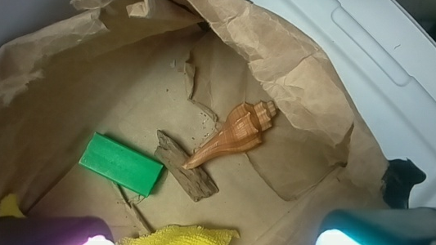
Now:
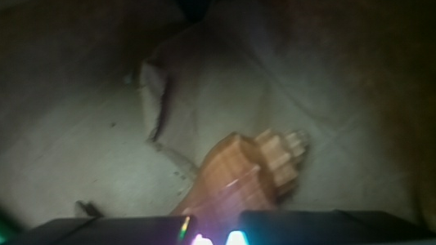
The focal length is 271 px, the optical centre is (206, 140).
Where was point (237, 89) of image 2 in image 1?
[230, 69]
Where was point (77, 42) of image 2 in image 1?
[145, 48]
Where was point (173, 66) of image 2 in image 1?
[197, 58]
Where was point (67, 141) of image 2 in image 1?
[144, 100]
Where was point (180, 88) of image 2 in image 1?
[201, 70]
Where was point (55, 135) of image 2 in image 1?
[138, 97]
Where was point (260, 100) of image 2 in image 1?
[242, 75]
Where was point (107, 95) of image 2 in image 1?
[162, 74]
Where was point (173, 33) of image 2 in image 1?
[195, 39]
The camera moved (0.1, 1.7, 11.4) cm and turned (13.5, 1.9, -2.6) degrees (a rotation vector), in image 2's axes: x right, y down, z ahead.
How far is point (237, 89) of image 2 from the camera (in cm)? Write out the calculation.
Same point in image 1: (230, 69)
Lens distortion: small
Without the rotation = (230, 69) rotated by (-13.5, -1.9, 2.6) degrees = (222, 135)
Shift in y = 135 - 89 = 46 px
Pixels from centre = 135 - 140 = -5 px
Depth = (focal length * move down - pixels from centre * move ahead) / shift = (271 * 1.7 - (-5) * 11.4) / 46 = (460.7 - (-57)) / 46 = 517.7 / 46 = 11.3 cm
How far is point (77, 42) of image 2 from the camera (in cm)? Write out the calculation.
Same point in image 1: (145, 48)
Lens distortion: small
Without the rotation = (145, 48) rotated by (-13.5, -1.9, 2.6) degrees = (141, 112)
Shift in y = 112 - 42 = 70 px
Pixels from centre = 112 - 140 = -28 px
Depth = (focal length * move down - pixels from centre * move ahead) / shift = (271 * 1.7 - (-28) * 11.4) / 70 = (460.7 - (-319.2)) / 70 = 779.9 / 70 = 11.1 cm
